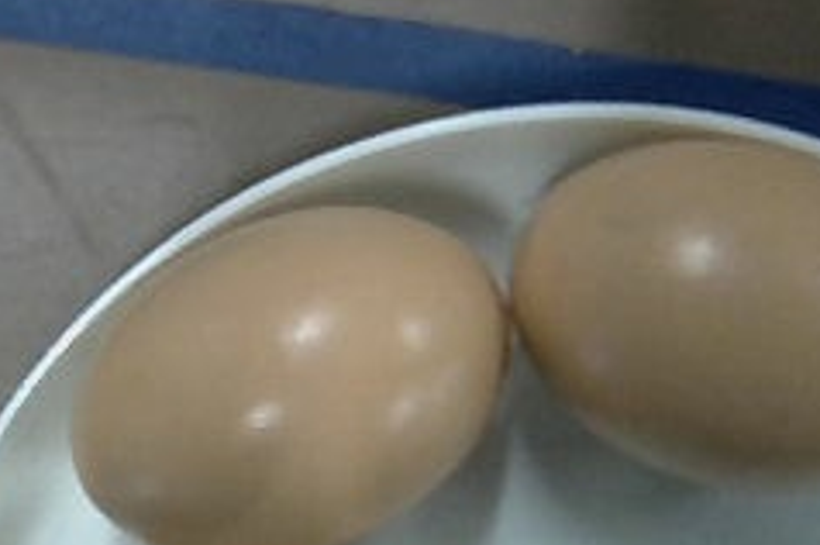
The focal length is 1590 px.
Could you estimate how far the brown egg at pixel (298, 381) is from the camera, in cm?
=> Around 19.0 cm
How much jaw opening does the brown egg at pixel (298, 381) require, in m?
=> Around 0.057 m
